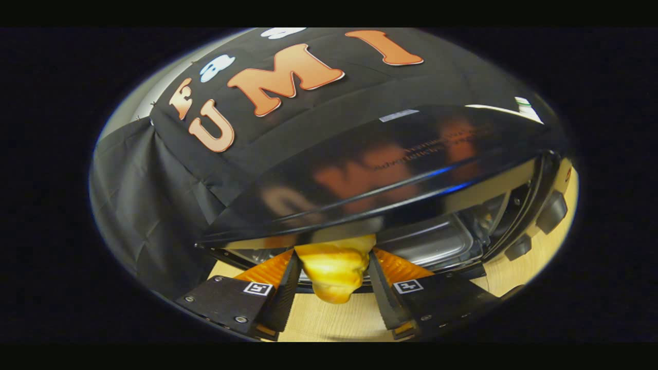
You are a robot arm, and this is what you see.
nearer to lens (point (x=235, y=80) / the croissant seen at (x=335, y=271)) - The croissant seen at (x=335, y=271)
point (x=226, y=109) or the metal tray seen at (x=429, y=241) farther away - Point (x=226, y=109)
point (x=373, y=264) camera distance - 4 in
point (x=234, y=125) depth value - 26 in
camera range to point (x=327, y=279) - 4 in
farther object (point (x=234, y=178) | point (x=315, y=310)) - Point (x=234, y=178)
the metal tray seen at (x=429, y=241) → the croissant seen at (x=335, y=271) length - 4 in
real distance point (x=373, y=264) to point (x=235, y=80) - 35 in
